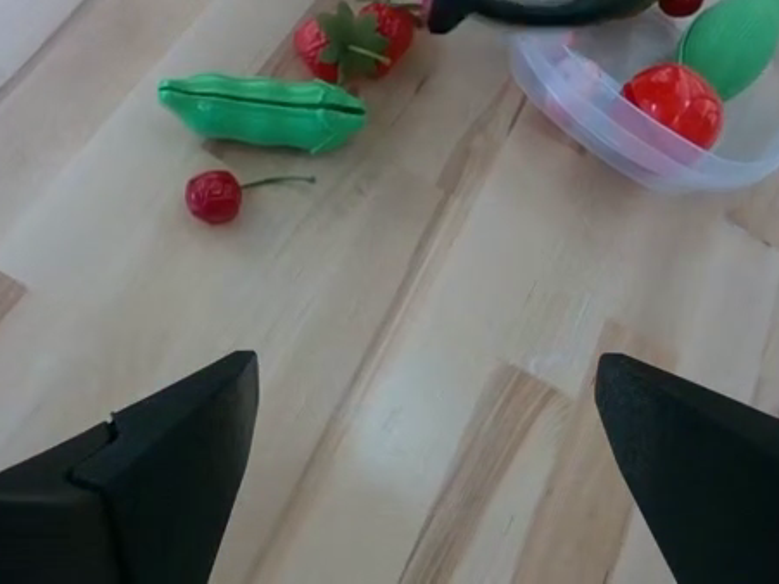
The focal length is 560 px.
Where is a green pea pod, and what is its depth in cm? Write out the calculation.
Location: (261, 109)
Edge pixels: (166, 107), (365, 119)
Size in the image = sqrt((365 - 166)^2 + (119 - 107)^2) = 199 px
True size: about 8.9 cm
Depth = focal length * true size / size in the image = 560 * 8.9 / 199 = 25.0 cm
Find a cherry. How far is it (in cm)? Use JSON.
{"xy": [215, 196], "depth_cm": 24.6}
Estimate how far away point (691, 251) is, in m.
0.303
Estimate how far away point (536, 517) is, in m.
0.247
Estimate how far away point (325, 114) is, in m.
0.257
